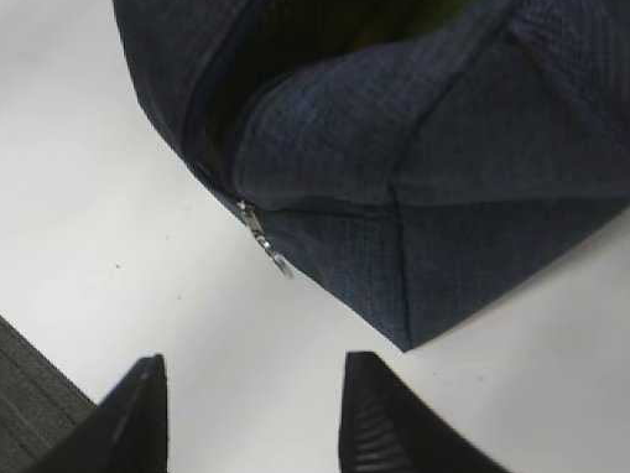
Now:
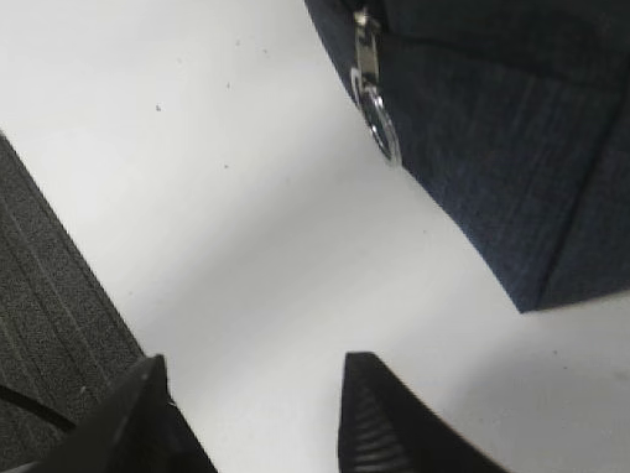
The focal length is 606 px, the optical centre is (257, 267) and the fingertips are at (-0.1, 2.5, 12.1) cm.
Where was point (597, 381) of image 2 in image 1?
[466, 386]
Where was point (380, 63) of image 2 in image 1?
[261, 224]
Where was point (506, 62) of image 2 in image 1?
[331, 213]
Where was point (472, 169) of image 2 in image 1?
[337, 271]
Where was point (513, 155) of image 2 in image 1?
[355, 260]
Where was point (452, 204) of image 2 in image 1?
[336, 293]
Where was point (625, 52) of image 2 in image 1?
[390, 198]
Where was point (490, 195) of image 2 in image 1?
[353, 284]
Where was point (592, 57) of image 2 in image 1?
[373, 206]
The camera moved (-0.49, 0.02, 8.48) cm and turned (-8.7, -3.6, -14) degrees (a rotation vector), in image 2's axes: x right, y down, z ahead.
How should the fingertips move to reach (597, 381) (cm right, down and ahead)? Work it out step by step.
In image 1: (466, 386)
Lens distortion: small
With the camera's turn undone = (466, 386) rotated by (8.7, 3.6, 14) degrees = (479, 346)
Shift in x = 479 - 597 = -118 px
Pixels from centre = 479 - 257 = 222 px
Depth = (focal length * move right - pixels from centre * move ahead) / shift = (606 * (-0.49) - 222 * 8.48) / (-118) = (-296.94 - 1882.56) / (-118) = -2179.5 / (-118) = 18.5 cm
Right of the camera ~ 10.2 cm
Down from the camera ~ 3.5 cm
From the fingertips = (right, down, depth) - fingertips = (10.2, 3.5, 18.5) - (-0.1, 2.5, 12.1) = (10.3, 1.0, 6.4) cm
Is that point where the fingertips would close? no
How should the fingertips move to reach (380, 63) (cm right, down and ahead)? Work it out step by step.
In image 1: (261, 224)
Lens distortion: small
With the camera's turn undone = (261, 224) rotated by (8.7, 3.6, 14) degrees = (321, 137)
Shift in y = 137 - 63 = 74 px
Pixels from centre = 137 - 267 = -130 px
Depth = (focal length * move down - pixels from centre * move ahead) / shift = (606 * 0.02 - (-130) * 8.48) / 74 = (12.12 - (-1102.4)) / 74 = 1114.52 / 74 = 15.1 cm
Right of the camera = (x - centre x) * depth / focal length = (380 - 257) * 15.1 / 606 = 3.1 cm
Down from the camera = (y - centre y) * depth / focal length = (63 - 267) * 15.1 / 606 = -5.1 cm
From the fingertips = (right, down, depth) - fingertips = (3.1, -5.1, 15.1) - (-0.1, 2.5, 12.1) = (3.2, -7.6, 3.0) cm
Is that point where the fingertips would close? no
